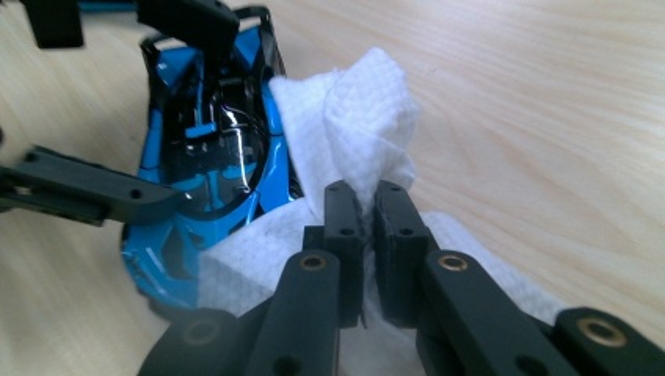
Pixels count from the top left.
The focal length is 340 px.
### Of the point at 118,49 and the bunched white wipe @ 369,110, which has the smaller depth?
bunched white wipe @ 369,110

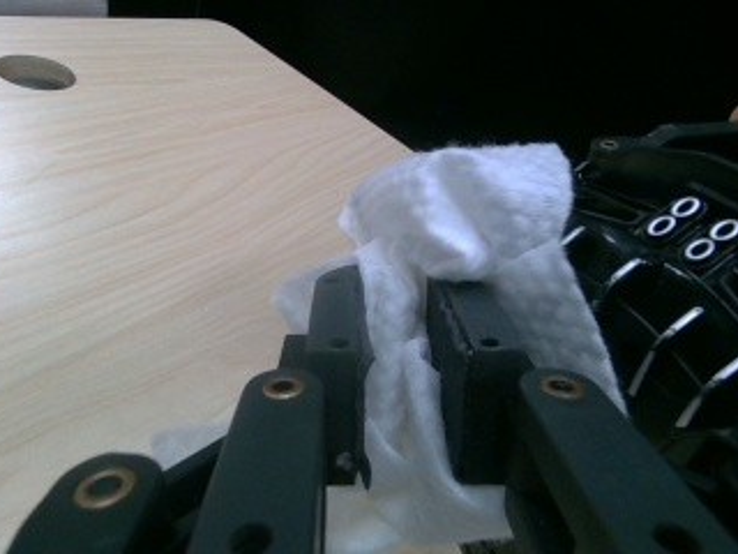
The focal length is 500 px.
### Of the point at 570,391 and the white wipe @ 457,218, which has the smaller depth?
point at 570,391

